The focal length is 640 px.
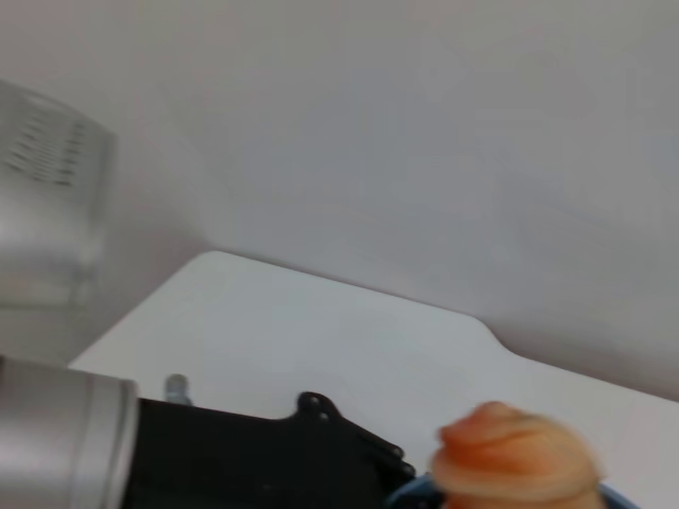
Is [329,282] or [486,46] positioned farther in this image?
[329,282]

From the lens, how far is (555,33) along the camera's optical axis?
0.307 metres

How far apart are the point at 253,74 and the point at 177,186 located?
23.3cm

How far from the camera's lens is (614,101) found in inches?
12.34

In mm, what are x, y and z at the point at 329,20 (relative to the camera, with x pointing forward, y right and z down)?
(383, -10, -140)

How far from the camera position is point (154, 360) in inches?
24.81

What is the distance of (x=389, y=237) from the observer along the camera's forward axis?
0.503 m

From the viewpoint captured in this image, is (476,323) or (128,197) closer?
(476,323)

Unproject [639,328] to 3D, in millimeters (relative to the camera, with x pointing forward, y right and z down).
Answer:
(407, 183, 45)

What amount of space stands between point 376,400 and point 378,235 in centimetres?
12.8

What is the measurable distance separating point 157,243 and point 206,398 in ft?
0.982

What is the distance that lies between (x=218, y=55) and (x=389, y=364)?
10.44 inches

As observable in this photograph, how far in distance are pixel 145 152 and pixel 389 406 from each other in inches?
14.30

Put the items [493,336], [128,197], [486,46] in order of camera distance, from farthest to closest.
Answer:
[128,197] → [493,336] → [486,46]

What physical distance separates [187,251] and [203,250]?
0.033 m

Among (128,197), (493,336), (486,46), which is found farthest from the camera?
(128,197)

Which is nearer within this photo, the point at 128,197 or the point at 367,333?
the point at 367,333

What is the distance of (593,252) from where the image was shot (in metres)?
0.388

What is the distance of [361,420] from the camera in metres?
0.465

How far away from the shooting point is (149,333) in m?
0.670

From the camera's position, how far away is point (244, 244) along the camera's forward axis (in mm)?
667

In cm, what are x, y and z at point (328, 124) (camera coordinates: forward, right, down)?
(45.1, -1.3, -9.2)

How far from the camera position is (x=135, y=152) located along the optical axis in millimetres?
659
